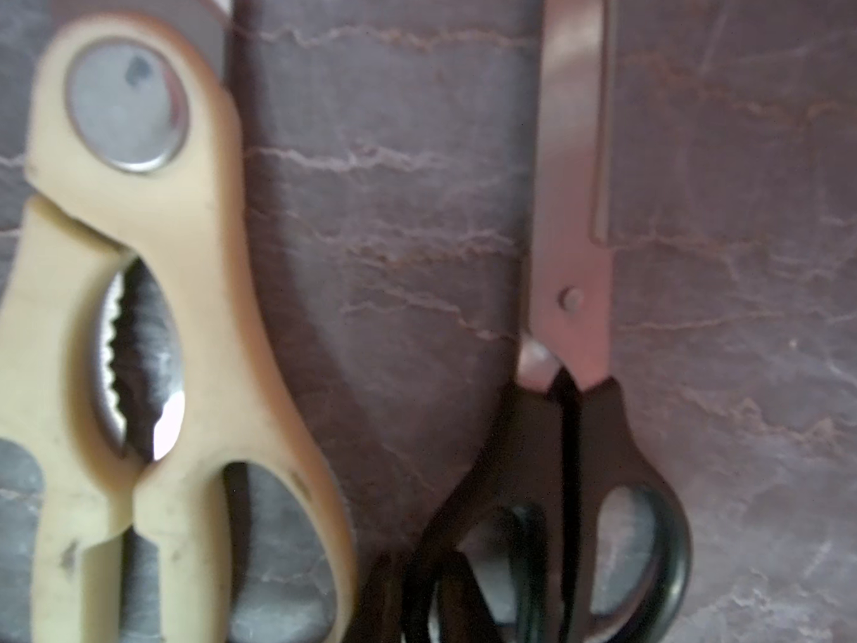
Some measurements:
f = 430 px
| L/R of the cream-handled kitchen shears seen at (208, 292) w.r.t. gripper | left |
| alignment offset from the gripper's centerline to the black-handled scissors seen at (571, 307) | 0.029 m right / 0.057 m up |
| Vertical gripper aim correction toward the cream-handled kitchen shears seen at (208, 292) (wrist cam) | up |
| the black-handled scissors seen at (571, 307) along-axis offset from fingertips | 0.013 m |
